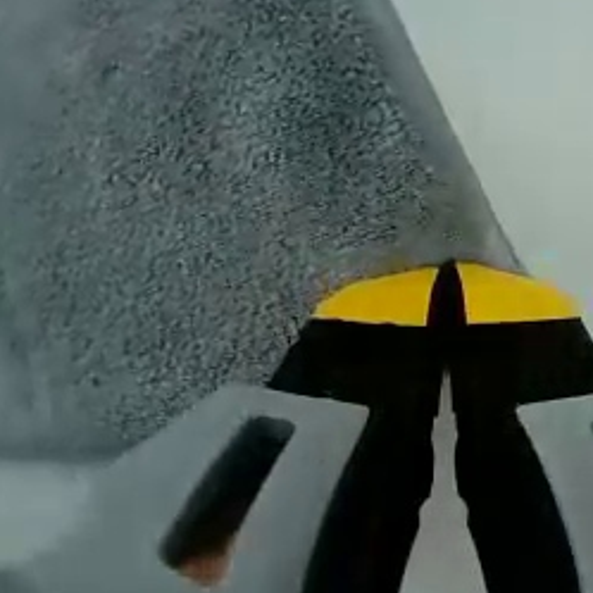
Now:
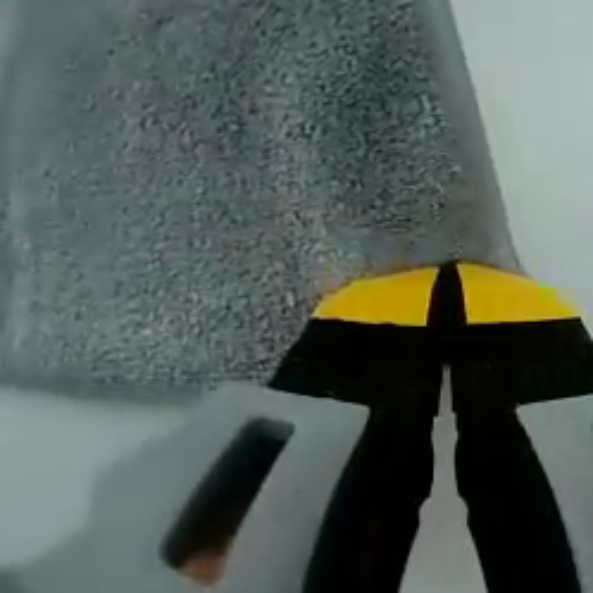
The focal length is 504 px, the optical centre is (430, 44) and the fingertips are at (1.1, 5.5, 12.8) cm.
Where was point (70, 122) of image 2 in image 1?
[41, 191]
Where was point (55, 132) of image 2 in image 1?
[30, 204]
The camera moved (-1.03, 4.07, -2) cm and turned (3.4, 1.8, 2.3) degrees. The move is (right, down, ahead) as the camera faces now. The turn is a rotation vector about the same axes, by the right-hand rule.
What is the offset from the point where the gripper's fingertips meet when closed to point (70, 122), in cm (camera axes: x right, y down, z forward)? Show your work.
In image 1: (41, 191)
Lens distortion: too large to triangulate
Estimated depth ≈ 14.0 cm
Right of the camera ≈ -12.5 cm
Down from the camera ≈ 2.7 cm
From the fingertips = (right, down, depth) - fingertips = (-12.5, 2.7, 14.0) - (1.1, 5.5, 12.8) = (-13.6, -2.8, 1.2) cm
Between the fingers? no
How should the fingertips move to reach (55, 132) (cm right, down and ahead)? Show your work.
In image 1: (30, 204)
Lens distortion: too large to triangulate
Estimated depth ≈ 13.8 cm
Right of the camera ≈ -13.1 cm
Down from the camera ≈ 3.1 cm
From the fingertips = (right, down, depth) - fingertips = (-13.1, 3.1, 13.8) - (1.1, 5.5, 12.8) = (-14.2, -2.4, 1.0) cm
Between the fingers? no
